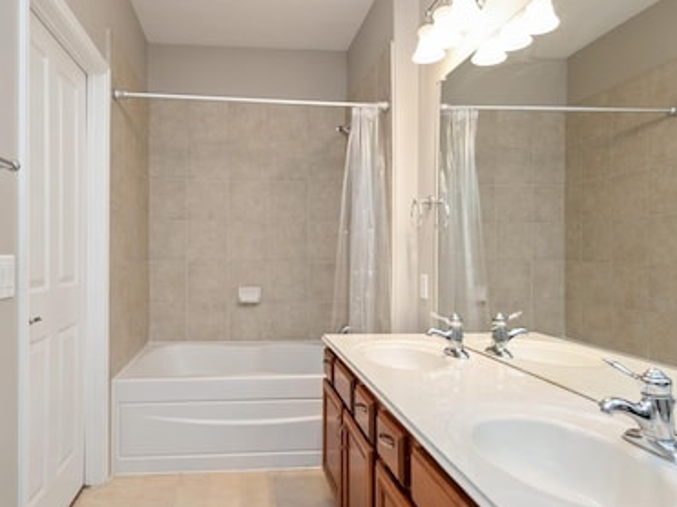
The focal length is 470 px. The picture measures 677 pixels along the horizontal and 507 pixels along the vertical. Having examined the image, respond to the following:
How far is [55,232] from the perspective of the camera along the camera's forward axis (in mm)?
1824

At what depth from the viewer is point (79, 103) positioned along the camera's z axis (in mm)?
2106

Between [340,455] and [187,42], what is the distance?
297 centimetres

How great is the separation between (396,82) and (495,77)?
785mm

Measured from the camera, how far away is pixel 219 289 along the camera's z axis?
11.2 ft

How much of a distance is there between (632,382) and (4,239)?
174 centimetres

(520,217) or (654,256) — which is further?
(520,217)

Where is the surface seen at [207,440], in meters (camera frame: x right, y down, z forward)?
(-0.73, 1.02, 2.49)

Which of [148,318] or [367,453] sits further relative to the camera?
[148,318]

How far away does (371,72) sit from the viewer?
9.71 ft

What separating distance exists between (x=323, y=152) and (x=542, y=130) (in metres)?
2.18

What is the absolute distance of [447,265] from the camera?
2.19m

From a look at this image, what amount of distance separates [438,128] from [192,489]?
2.16m

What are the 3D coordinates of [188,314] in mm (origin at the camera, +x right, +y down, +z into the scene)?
(-1135, 452, 3368)

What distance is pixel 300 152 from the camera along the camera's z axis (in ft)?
11.7

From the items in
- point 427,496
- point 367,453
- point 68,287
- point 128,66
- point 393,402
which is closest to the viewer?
point 427,496

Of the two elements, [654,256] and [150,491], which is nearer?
[654,256]

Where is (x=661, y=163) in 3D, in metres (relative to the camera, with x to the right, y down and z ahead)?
(0.72, -0.21, 1.18)

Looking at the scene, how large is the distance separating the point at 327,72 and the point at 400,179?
147 centimetres

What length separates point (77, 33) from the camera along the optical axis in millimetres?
1797

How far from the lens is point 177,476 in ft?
7.92

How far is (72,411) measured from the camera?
207cm

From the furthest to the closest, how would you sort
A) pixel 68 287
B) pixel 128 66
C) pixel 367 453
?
pixel 128 66
pixel 68 287
pixel 367 453
